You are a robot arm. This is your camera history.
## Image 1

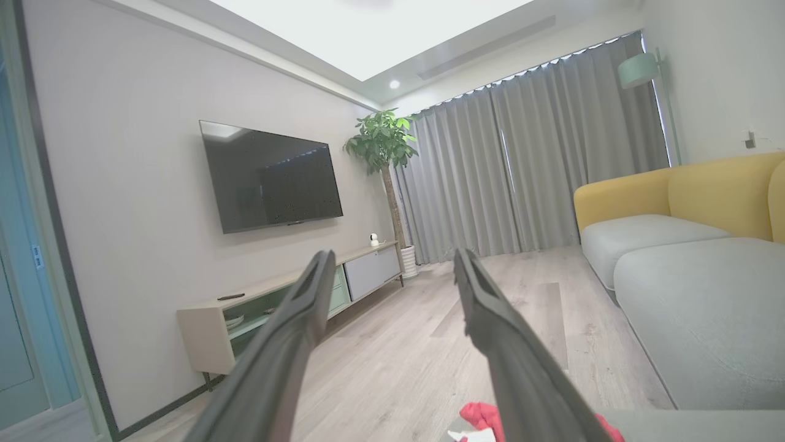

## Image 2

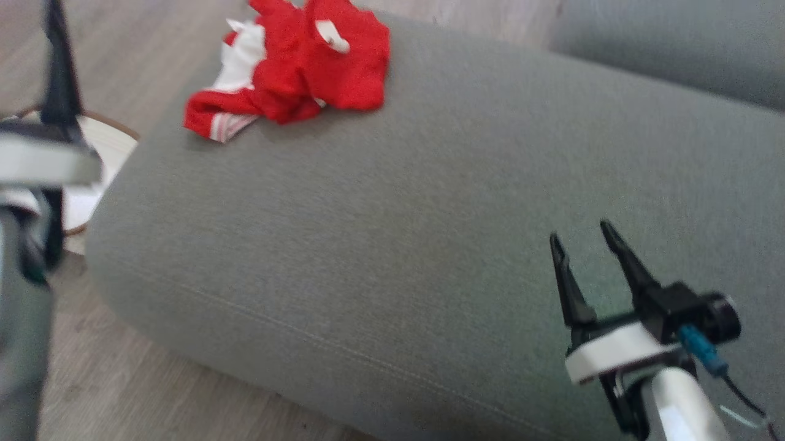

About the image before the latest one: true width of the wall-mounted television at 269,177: 0.71 meters
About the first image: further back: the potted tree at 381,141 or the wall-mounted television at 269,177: the potted tree
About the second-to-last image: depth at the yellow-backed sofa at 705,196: 1.64 meters
